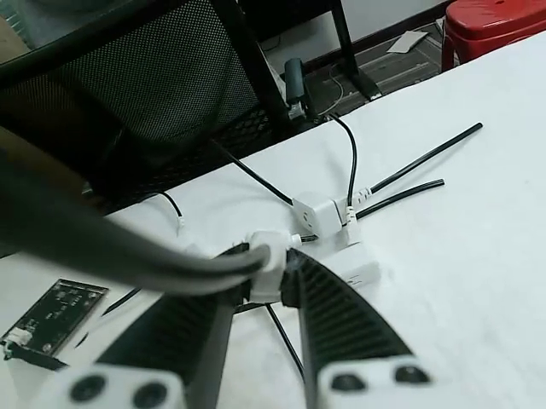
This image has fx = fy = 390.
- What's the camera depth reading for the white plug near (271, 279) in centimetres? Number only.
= 12
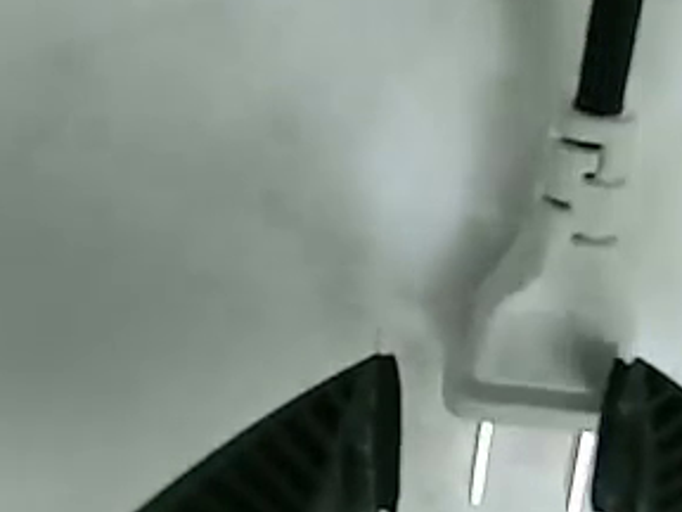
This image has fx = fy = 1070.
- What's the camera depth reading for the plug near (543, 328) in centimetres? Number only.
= 13
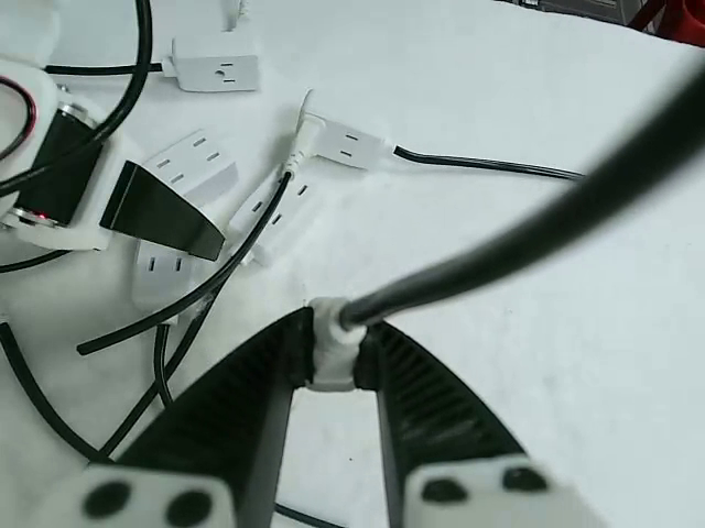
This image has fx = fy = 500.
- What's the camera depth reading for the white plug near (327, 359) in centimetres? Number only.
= 12
